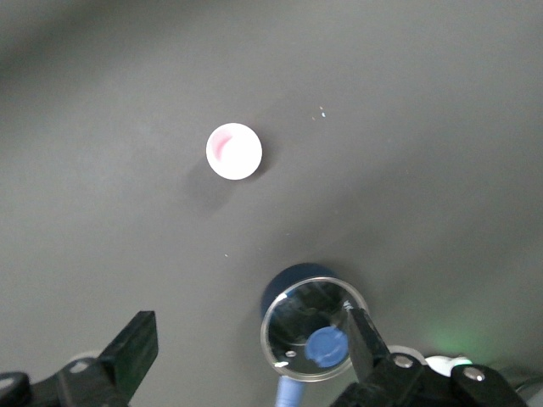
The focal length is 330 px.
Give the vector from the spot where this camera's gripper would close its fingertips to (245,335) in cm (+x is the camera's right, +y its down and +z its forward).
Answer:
(-4.0, 16.3, 41.3)

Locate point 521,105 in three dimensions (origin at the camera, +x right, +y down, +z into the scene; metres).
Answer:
(0.458, -0.189, 0.605)

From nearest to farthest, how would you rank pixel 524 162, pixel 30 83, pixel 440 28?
1. pixel 30 83
2. pixel 440 28
3. pixel 524 162

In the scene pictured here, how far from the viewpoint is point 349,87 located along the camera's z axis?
0.548 metres

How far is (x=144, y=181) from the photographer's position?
515 mm

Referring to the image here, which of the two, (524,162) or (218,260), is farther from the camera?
(524,162)

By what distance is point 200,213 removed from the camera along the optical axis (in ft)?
1.758

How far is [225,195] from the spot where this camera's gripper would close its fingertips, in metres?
0.390

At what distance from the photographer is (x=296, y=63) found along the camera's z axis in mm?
528

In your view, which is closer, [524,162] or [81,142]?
[81,142]

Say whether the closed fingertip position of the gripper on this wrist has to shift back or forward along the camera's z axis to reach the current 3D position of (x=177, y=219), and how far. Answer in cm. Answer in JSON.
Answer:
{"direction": "forward", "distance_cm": 36.7}

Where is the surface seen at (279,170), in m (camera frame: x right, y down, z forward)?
(0.009, -0.060, 0.548)

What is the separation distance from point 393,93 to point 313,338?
1.379 ft

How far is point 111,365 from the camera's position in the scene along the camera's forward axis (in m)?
0.113

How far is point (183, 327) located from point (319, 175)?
1.140 feet

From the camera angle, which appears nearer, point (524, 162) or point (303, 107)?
point (303, 107)

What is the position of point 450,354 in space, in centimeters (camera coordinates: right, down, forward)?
(35.5, 29.7, 65.5)

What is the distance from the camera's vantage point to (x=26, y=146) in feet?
1.575

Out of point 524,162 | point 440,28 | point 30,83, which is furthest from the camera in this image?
point 524,162

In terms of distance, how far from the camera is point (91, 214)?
50.8 centimetres

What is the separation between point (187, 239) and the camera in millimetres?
538

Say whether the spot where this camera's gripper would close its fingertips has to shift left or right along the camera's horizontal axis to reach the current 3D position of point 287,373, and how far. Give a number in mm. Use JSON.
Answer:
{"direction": "right", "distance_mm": 30}

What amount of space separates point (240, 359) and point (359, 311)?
49.8 centimetres

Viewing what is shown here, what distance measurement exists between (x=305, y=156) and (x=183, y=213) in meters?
0.222

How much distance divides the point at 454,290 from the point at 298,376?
35.5cm

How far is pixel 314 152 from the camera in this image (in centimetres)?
55.4

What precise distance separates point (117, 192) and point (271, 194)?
24.4cm
